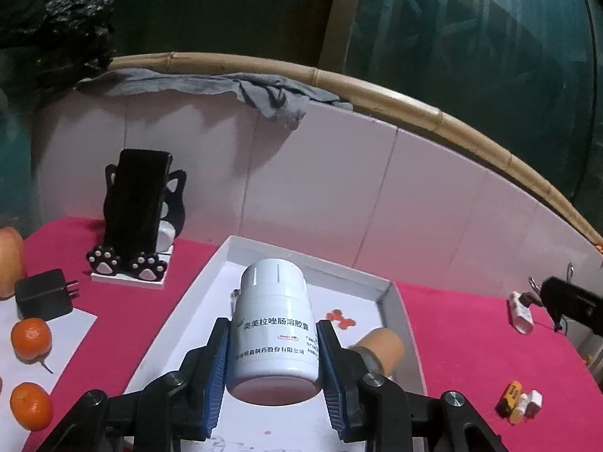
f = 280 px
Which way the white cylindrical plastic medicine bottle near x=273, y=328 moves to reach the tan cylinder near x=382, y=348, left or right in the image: right.
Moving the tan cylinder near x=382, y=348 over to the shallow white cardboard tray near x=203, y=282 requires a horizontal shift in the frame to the left.
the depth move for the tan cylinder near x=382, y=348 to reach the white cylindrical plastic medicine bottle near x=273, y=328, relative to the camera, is closer
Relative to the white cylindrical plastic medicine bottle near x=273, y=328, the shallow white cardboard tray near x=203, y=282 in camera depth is farther.
